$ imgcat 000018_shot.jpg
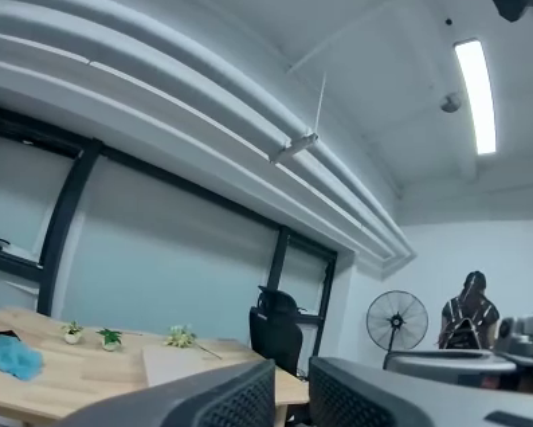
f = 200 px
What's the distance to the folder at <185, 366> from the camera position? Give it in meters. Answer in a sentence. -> Its depth is about 0.6m.
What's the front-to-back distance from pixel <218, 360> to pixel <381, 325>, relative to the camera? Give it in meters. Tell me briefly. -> 1.2m more distance.
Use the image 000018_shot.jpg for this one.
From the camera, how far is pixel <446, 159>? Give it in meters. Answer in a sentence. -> Its depth is about 2.2m.
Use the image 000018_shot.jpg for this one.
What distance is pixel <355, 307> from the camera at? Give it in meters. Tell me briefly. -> About 2.1m.
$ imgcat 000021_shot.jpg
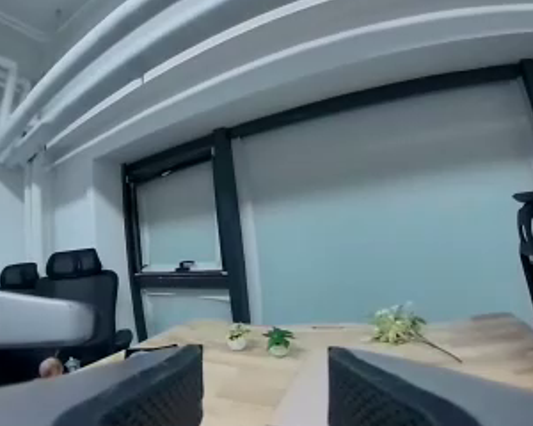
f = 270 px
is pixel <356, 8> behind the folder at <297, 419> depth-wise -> Yes
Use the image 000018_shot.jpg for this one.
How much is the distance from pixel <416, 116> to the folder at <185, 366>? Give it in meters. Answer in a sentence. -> It's about 2.9m.
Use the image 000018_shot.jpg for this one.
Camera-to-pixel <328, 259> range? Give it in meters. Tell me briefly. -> 2.3m from the camera.
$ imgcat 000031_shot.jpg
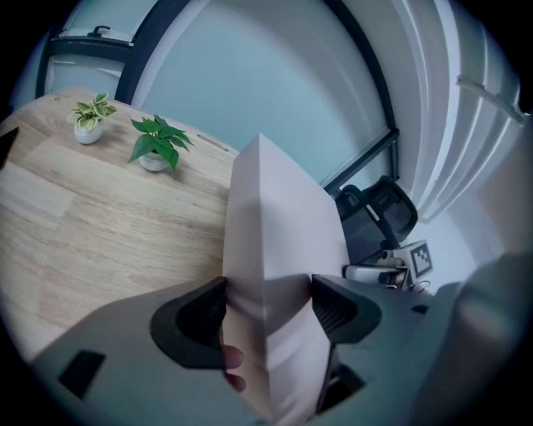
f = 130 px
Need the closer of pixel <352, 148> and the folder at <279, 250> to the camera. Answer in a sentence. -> The nearer one is the folder at <279, 250>.
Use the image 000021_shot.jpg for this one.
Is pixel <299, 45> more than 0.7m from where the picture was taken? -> Yes
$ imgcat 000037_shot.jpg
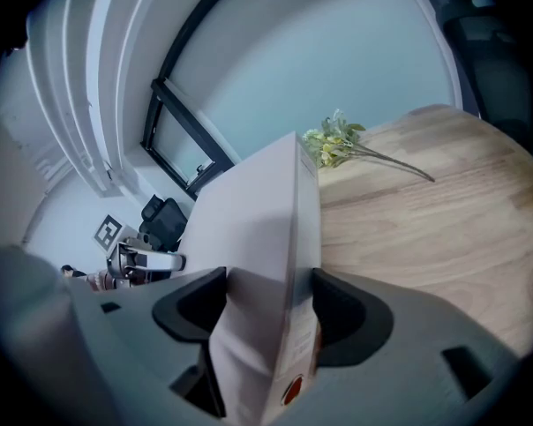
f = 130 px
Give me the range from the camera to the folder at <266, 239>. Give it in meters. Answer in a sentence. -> It's roughly 0.1m from the lens.
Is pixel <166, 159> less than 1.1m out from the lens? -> No
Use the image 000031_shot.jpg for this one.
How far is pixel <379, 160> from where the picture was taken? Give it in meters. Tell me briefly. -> Looks like 1.1m.
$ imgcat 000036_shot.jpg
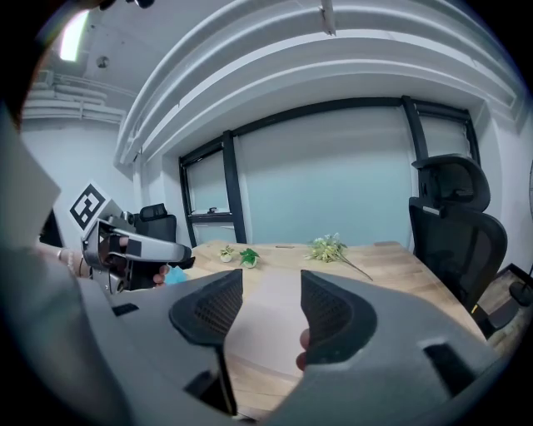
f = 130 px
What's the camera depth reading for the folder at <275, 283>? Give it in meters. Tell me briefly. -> Depth: 0.4m.
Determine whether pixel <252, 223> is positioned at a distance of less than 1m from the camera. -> No
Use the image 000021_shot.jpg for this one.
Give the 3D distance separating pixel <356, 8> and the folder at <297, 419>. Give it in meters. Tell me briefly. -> roughly 1.4m
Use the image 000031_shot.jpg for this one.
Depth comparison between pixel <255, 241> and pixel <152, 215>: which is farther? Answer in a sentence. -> Pixel <152, 215> is the farther one.
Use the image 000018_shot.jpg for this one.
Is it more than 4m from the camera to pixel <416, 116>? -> No
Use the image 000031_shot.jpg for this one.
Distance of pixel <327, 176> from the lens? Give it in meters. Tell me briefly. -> Maybe 1.1m.
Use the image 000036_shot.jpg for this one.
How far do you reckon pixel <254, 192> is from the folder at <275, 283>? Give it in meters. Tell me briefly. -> approx 1.0m
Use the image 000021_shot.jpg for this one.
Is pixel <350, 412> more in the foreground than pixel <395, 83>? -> Yes
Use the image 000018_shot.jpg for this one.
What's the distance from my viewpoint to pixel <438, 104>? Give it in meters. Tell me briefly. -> Roughly 1.7m.
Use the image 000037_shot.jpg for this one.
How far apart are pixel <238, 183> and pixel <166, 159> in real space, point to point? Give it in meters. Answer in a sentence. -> My estimate is 1.8m.
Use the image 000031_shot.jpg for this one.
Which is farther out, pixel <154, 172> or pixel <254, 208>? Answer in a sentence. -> That's pixel <154, 172>.
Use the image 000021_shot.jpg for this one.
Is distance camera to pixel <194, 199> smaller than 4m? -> Yes
